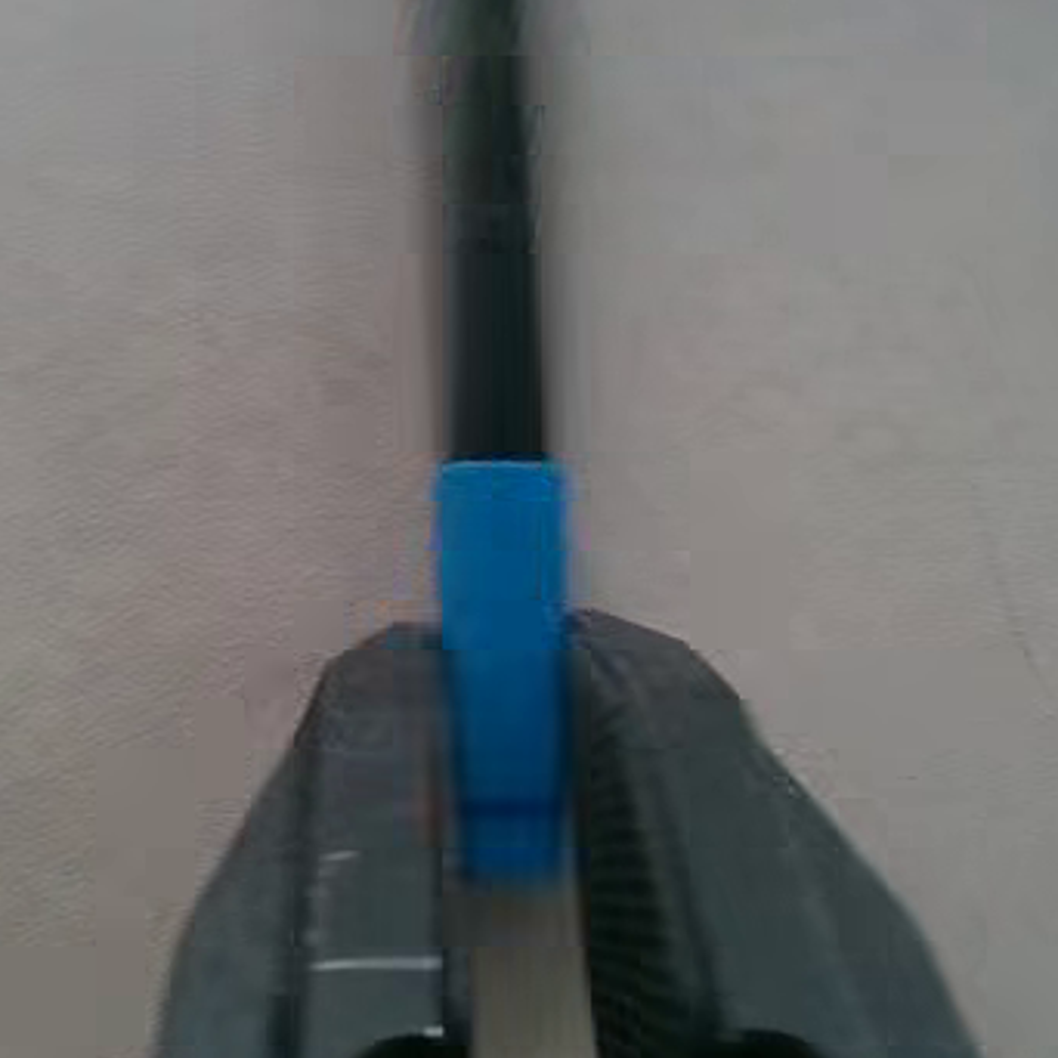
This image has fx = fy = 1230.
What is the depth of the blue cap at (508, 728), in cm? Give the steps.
True size ≈ 3.4 cm
Endpoints: (498, 459), (514, 879)
Size in the image = √((514 - 498)² + (879 - 459)²) = 420 px
Depth = focal length · true size / size in the image = 1230 · 3.4 / 420 = 10.0 cm
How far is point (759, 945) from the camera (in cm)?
6.3
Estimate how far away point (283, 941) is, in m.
0.064
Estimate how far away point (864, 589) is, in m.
0.106
